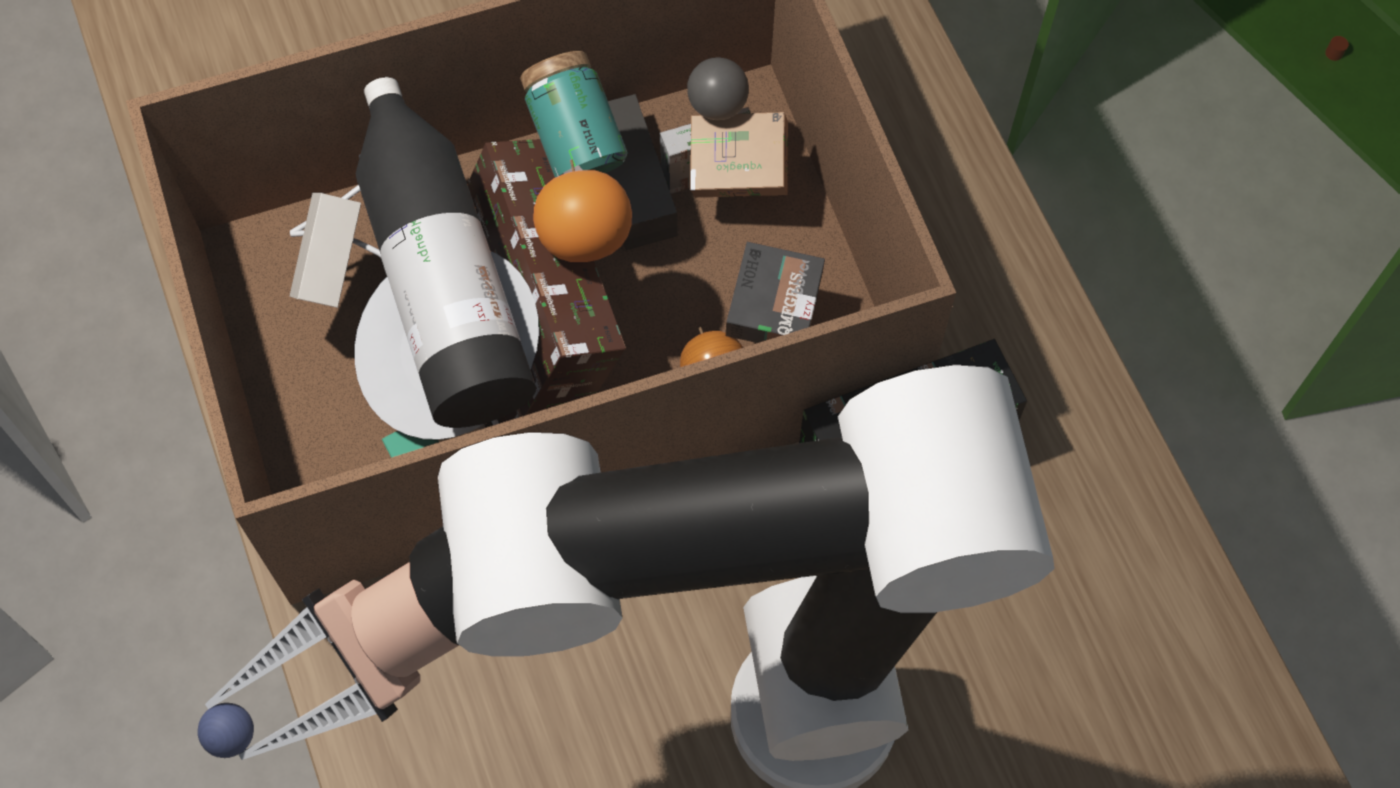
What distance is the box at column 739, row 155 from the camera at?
174 centimeters from the camera.
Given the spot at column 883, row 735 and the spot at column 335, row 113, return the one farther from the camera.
The spot at column 335, row 113 is the farther one.
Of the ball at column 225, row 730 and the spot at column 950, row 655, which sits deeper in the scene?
The spot at column 950, row 655 lies farther out.
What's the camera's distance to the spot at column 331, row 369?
175 centimeters from the camera.
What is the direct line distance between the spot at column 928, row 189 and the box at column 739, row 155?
21 centimeters
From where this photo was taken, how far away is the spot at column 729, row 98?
Depth: 171 centimeters.
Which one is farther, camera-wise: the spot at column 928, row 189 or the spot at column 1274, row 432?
The spot at column 1274, row 432 is deeper.
